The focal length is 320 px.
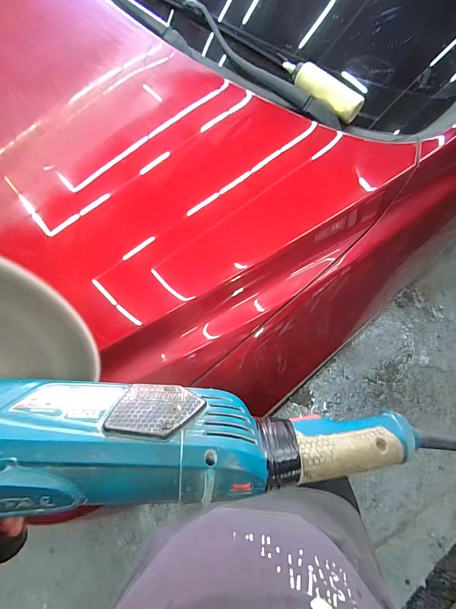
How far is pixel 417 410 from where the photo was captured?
1.375m

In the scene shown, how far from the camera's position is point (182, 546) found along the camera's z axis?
34.5 cm

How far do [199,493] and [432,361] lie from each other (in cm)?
154.8

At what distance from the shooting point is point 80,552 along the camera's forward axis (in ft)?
3.969

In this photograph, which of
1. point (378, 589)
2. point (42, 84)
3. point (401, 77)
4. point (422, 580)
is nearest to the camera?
point (378, 589)

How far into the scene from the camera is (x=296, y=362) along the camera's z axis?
3.195 ft

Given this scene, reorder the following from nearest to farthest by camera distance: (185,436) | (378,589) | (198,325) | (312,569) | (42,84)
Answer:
(185,436) → (312,569) → (378,589) → (198,325) → (42,84)

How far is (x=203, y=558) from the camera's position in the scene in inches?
12.35

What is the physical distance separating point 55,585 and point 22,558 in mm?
160

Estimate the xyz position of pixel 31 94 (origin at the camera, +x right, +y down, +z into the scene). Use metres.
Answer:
(-1.054, -1.120, 1.729)

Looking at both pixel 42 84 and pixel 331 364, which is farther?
pixel 42 84

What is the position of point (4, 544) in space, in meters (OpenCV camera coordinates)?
(-0.211, 0.226, 0.305)

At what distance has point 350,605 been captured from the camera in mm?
282

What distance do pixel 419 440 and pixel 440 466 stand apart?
129.7 centimetres

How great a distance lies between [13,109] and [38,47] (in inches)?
13.11

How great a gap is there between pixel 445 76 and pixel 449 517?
4.618 feet

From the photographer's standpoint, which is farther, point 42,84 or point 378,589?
point 42,84

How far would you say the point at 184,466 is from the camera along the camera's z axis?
0.212m

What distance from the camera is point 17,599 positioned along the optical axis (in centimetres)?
114.1

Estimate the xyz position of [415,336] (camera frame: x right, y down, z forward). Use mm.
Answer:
(867, 148, 1497)

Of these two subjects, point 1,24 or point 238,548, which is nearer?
point 238,548

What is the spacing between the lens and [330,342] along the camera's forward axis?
0.934 metres

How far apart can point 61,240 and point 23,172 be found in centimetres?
46.6
